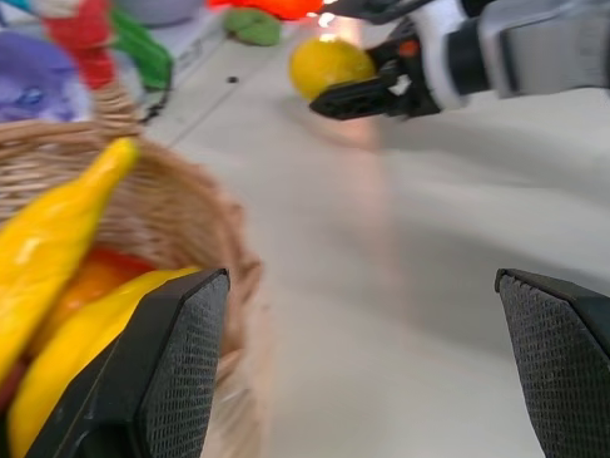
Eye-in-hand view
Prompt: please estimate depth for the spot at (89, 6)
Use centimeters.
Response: Along the camera's viewing axis, the spot at (89, 6) is 17.3cm out.

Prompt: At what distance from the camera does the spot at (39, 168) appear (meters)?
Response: The range from the camera to the spot at (39, 168) is 0.227m.

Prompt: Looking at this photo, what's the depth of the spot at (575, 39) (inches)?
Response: The spot at (575, 39) lies at roughly 10.7in from the camera.

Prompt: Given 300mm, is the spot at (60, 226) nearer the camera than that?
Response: yes

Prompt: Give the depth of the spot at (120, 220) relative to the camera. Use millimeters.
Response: The estimated depth of the spot at (120, 220) from the camera is 240mm.

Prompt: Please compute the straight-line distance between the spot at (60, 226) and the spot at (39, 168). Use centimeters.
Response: The spot at (60, 226) and the spot at (39, 168) sit about 5.2cm from each other.

